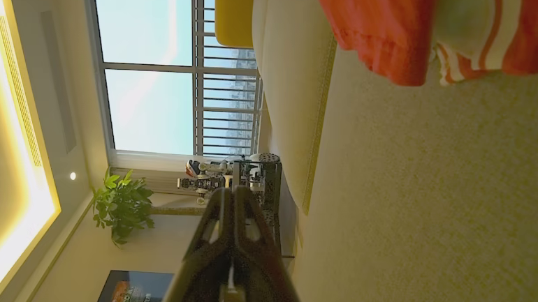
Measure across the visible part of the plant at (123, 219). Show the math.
True size ~ 73.0 cm
Opposite edges: (122, 178), (124, 243)
Size in the image = sqrt((124 - 122)**2 + (243 - 178)**2) = 65 px
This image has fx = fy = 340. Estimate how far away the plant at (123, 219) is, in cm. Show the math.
Distance from the camera = focal length * true size / size in the image = 340 * 73.0 / 65 = 381.8 cm
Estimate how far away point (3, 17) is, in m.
2.77
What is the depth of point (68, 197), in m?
4.05
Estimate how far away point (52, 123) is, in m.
3.65
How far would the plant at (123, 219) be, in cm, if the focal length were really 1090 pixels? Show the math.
Distance from the camera = focal length * true size / size in the image = 1090 * 73.0 / 65 = 1224.2 cm
